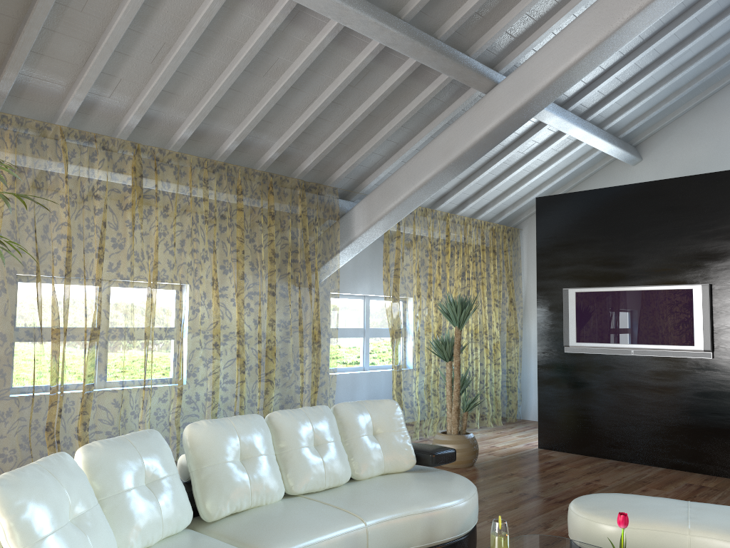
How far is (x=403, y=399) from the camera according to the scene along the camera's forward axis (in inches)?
453

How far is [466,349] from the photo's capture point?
19.2 meters

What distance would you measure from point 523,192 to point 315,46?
13.9ft

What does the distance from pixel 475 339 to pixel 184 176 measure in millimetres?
12154

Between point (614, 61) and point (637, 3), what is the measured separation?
1.58 m

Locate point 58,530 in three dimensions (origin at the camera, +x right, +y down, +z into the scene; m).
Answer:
(-0.95, 0.79, 1.96)

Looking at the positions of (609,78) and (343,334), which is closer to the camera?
(609,78)

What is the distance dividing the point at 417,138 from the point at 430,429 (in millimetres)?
12425

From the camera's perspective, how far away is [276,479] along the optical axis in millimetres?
3021

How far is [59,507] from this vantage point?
201cm

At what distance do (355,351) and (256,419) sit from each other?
4.58 m

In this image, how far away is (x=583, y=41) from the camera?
4.71 m

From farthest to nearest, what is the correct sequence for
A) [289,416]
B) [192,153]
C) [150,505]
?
[192,153] > [289,416] > [150,505]

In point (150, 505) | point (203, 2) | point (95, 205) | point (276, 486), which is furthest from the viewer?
point (95, 205)

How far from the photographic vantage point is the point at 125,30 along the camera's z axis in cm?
386

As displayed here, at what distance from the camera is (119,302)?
9.47 meters

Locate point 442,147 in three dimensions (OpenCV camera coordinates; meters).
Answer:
(0.68, -1.11, 5.57)

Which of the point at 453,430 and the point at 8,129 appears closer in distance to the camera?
the point at 453,430

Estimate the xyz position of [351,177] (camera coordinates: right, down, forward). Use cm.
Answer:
(-14, -97, 632)

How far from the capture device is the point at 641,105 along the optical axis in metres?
6.77

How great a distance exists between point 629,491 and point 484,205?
4029 millimetres

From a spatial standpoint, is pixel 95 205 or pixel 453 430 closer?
pixel 453 430

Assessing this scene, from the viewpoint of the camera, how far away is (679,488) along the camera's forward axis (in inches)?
194
